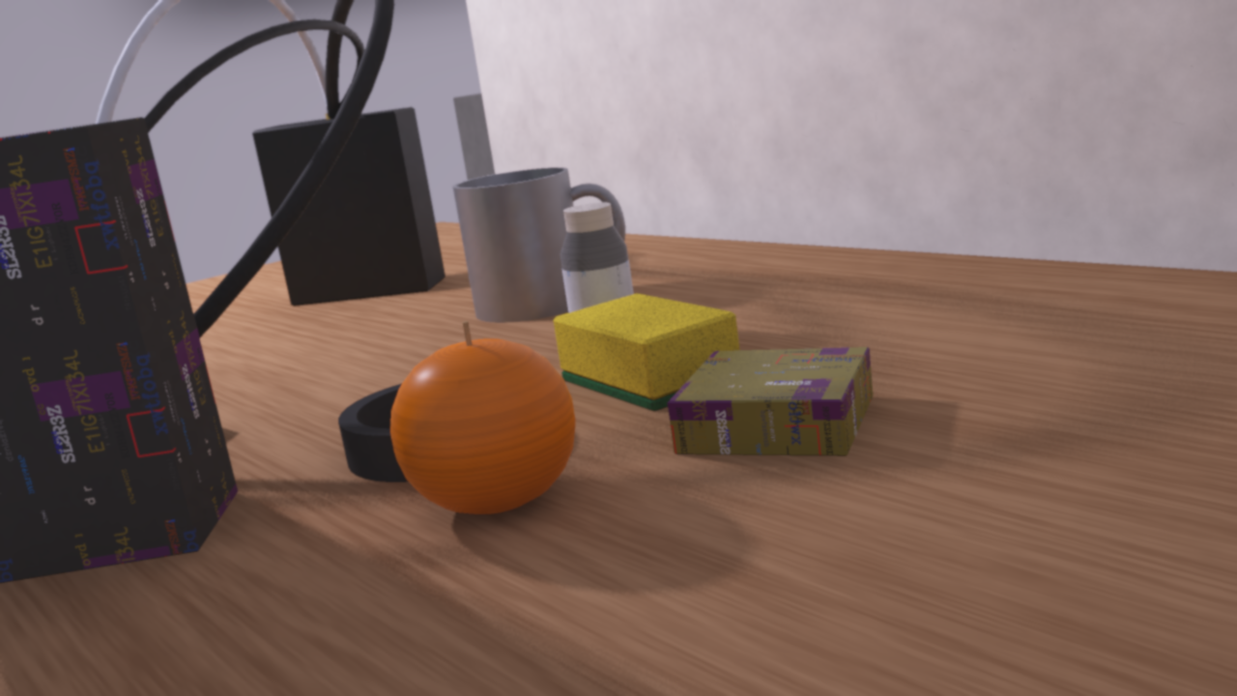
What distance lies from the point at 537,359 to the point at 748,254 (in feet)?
1.602

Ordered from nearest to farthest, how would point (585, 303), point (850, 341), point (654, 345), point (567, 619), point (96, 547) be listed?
point (567, 619) < point (96, 547) < point (654, 345) < point (850, 341) < point (585, 303)

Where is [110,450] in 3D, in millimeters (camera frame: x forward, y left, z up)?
(459, 213, -43)

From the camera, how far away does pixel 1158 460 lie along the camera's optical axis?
0.429 metres

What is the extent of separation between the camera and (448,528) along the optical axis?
0.461 m

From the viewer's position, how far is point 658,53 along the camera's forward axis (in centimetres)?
114.2

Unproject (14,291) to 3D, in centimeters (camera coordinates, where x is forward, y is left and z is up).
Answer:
(43.9, 24.2, 2.3)

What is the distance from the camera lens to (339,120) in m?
0.577

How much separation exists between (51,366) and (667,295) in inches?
18.10

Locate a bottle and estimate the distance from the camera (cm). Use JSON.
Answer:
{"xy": [593, 257], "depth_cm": 67.5}

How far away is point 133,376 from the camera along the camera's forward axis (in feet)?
1.481

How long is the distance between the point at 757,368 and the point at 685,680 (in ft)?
0.730

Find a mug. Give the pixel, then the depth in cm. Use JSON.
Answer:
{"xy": [520, 240], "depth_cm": 78.5}

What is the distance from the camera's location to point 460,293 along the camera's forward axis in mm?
931

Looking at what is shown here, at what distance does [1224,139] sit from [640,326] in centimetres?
45.3

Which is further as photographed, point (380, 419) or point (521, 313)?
point (521, 313)

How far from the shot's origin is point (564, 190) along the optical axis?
0.802 metres

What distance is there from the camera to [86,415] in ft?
1.490

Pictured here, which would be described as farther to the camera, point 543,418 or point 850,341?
point 850,341
